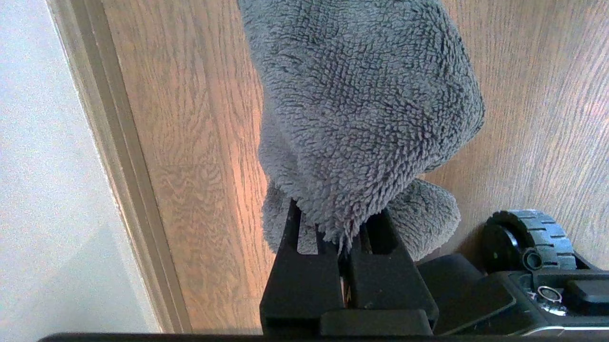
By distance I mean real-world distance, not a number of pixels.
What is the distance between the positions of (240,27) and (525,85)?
16.46 inches

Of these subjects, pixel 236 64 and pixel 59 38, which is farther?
pixel 236 64

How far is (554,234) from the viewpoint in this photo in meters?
0.440

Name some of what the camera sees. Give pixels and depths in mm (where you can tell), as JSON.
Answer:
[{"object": "plush grey cloth", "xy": [362, 104]}, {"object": "wheel", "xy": [528, 237], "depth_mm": 442}]

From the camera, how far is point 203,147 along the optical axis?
50.0cm

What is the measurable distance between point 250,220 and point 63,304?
282 millimetres

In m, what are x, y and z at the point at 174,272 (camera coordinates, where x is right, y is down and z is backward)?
(-0.261, 0.193, -0.613)

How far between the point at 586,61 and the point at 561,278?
1.006 feet

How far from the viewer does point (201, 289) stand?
0.633 m

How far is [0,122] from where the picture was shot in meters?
0.285

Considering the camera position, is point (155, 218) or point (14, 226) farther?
point (155, 218)

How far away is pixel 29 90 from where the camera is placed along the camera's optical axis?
0.315 m

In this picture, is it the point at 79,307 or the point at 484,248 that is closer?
the point at 79,307

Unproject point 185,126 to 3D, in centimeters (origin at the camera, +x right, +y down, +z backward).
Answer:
(-18.9, -7.7, -48.4)

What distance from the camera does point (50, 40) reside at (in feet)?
1.119

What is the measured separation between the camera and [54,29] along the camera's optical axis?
34.7 cm

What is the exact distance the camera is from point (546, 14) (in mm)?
409

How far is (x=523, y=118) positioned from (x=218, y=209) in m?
0.517
